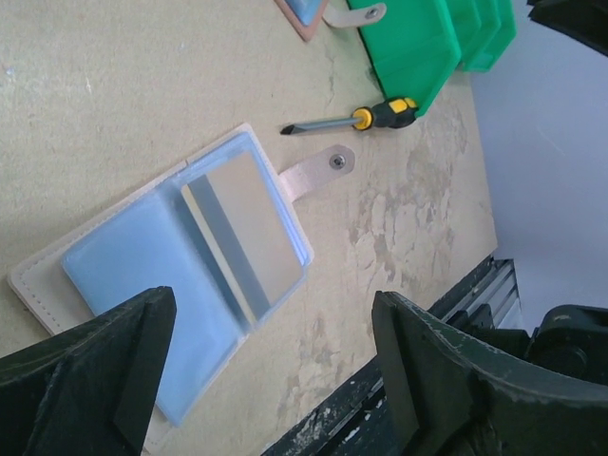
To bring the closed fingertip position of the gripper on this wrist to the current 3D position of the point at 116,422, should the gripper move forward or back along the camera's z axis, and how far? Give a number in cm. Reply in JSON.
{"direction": "back", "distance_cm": 5.1}

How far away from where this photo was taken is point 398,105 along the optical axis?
1.247 feet

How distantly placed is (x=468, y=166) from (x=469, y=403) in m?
0.604

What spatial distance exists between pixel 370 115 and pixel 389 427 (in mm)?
266

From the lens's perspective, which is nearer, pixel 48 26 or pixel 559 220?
pixel 48 26

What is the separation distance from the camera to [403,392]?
108mm

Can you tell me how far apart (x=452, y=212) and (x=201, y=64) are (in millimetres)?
405

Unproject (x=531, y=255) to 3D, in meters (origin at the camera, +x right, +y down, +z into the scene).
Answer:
(0.395, 0.047, 0.713)

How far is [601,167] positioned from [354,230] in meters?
0.507

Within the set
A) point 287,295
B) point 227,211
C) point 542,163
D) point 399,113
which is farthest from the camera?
point 542,163

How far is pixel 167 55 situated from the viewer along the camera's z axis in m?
0.217

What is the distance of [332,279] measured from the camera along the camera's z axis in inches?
12.29

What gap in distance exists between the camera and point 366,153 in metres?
0.375

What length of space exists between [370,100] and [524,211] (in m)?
0.451

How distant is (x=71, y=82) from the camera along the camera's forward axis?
0.176 meters

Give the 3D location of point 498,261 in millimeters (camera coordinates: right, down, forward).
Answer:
(340, 59, 720)

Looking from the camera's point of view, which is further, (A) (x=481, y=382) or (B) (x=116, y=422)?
(B) (x=116, y=422)

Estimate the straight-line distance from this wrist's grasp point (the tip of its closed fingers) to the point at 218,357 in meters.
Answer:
0.086

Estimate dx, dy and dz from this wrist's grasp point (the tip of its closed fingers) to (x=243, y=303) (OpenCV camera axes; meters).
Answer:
(-0.022, 0.016, 0.076)

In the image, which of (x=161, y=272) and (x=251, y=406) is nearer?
(x=161, y=272)

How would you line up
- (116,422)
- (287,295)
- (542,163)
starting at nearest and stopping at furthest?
1. (116,422)
2. (287,295)
3. (542,163)

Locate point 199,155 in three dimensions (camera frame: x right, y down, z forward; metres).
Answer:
(-0.058, -0.040, 0.225)

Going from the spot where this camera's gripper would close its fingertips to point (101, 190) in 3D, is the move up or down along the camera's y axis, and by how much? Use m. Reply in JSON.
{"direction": "up", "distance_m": 0.042}

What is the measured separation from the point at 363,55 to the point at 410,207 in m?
0.162

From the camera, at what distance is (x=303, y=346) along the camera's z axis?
0.913 feet

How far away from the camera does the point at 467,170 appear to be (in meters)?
0.616

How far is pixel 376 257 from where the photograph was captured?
36.9 centimetres
